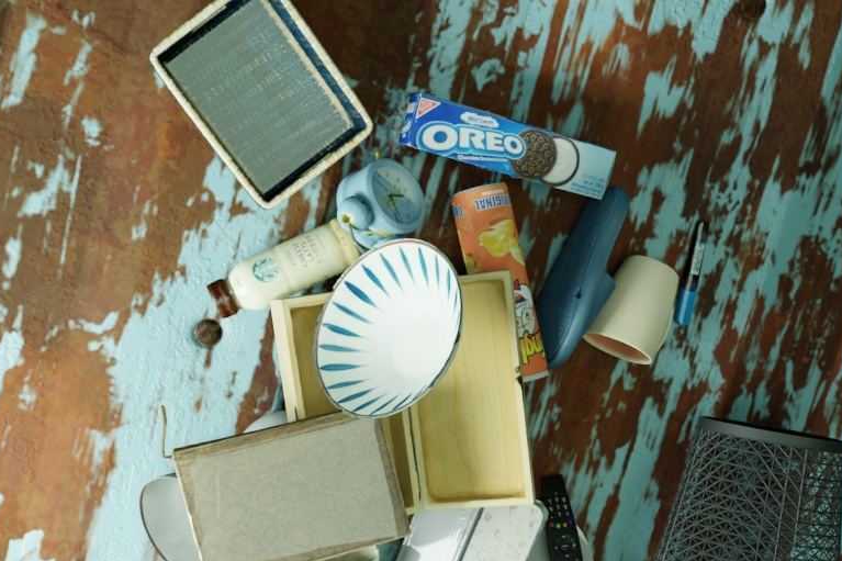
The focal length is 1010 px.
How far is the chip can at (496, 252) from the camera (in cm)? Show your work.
Edges: (479, 185), (524, 381)
Real size across the line of sight ≈ 21.7 cm
Size in pixels = √((524 - 479)² + (381 - 185)²) = 201 px
Distance = focal length × real size / size in pixels = 1010 × 21.7 / 201 = 109.0 cm
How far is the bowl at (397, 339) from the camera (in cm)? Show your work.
Edges: (388, 241), (388, 415)
Real size across the line of sight ≈ 16.7 cm
Size in pixels = 415 - 241 = 174 px
Distance = focal length × real size / size in pixels = 1010 × 16.7 / 174 = 96.9 cm
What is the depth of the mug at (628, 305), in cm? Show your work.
Edges: (663, 262), (614, 357)
Real size across the line of sight ≈ 12.1 cm
Size in pixels = √((663 - 614)² + (357 - 262)²) = 107 px
Distance = focal length × real size / size in pixels = 1010 × 12.1 / 107 = 114.2 cm
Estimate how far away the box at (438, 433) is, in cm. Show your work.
Edges: (286, 412), (522, 387)
Real size across the line of sight ≈ 25.0 cm
Size in pixels = √((522 - 286)² + (412 - 387)²) = 237 px
Distance = focal length × real size / size in pixels = 1010 × 25.0 / 237 = 106.5 cm
